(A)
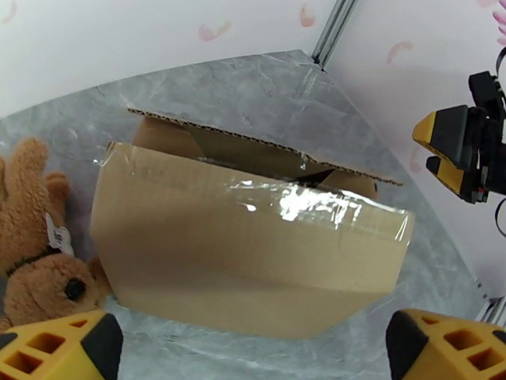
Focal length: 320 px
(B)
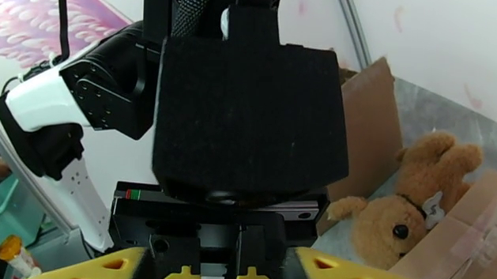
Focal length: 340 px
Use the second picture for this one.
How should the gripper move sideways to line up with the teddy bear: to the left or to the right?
right
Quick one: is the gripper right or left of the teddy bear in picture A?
right
